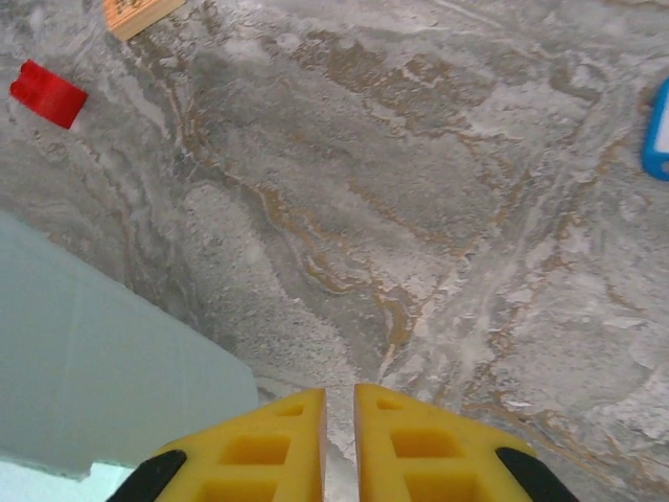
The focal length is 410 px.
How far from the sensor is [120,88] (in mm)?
300

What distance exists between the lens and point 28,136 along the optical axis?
1.068ft

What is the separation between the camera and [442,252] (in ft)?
0.686

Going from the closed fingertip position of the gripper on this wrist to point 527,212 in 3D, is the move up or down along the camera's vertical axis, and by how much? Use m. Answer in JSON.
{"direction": "up", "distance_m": 0.054}

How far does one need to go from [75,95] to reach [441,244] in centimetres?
29.0

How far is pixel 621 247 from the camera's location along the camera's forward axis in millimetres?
184

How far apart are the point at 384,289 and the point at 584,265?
95mm

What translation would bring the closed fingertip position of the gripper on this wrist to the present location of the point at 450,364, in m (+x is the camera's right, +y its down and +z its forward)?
(0.055, 0.020, 0.107)

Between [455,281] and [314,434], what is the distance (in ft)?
0.490

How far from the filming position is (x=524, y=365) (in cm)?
19.0

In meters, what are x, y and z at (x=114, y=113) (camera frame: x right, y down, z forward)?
(-0.163, -0.102, 0.299)

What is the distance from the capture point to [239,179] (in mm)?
255

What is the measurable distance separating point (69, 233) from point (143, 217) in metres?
0.069

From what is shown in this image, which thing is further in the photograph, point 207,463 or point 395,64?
point 395,64

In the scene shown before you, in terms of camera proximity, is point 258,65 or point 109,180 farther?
point 109,180

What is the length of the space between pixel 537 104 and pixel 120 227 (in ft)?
0.880

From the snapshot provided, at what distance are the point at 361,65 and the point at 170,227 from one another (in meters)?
0.157

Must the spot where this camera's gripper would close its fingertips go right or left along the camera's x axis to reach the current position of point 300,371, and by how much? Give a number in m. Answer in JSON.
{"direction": "left", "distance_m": 0.021}

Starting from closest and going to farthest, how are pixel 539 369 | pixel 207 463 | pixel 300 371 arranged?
pixel 207 463
pixel 539 369
pixel 300 371

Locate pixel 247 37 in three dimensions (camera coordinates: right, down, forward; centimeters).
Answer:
(-5.9, -14.2, 26.9)

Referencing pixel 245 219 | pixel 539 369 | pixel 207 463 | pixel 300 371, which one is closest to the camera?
pixel 207 463

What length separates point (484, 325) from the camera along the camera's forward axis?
0.649 ft

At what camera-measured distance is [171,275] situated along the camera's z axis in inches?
10.28

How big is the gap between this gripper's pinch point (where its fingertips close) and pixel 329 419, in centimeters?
13.3

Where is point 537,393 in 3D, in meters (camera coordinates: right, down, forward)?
(0.093, 0.065, 0.186)

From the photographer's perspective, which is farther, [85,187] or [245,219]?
[85,187]

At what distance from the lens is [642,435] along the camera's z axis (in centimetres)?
17.2
